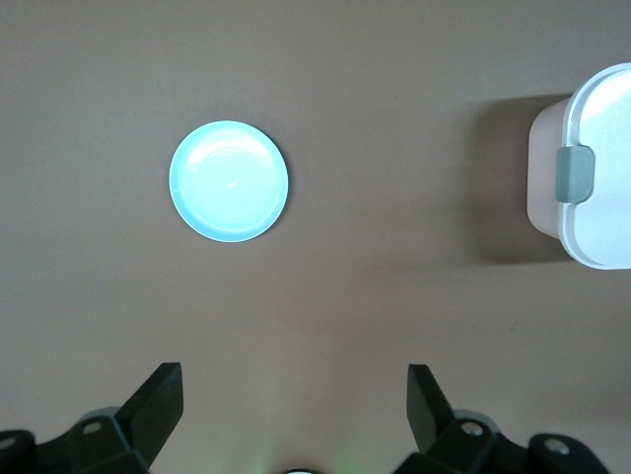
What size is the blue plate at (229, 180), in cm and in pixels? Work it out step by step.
True size ≈ 18.3 cm
Edge pixels: (229, 121), (229, 241)
Apparent size = 241 - 121 = 120 px
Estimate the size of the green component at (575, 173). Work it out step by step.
True size ≈ 6.5 cm
Edge pixels: (574, 203), (576, 146)
Apparent size = sqrt((576 - 574)^2 + (203 - 146)^2) = 57 px
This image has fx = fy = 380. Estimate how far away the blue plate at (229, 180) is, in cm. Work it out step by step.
Distance from the camera = focal length * true size / apparent size = 380 * 18.3 / 120 = 58.0 cm
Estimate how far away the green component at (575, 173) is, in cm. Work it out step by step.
Distance from the camera = focal length * true size / apparent size = 380 * 6.5 / 57 = 43.3 cm
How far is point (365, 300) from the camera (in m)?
0.64
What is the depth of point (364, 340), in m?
0.65
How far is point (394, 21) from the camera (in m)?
0.55
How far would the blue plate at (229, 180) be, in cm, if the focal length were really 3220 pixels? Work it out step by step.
Distance from the camera = focal length * true size / apparent size = 3220 * 18.3 / 120 = 491.1 cm
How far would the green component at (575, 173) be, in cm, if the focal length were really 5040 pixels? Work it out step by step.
Distance from the camera = focal length * true size / apparent size = 5040 * 6.5 / 57 = 574.7 cm
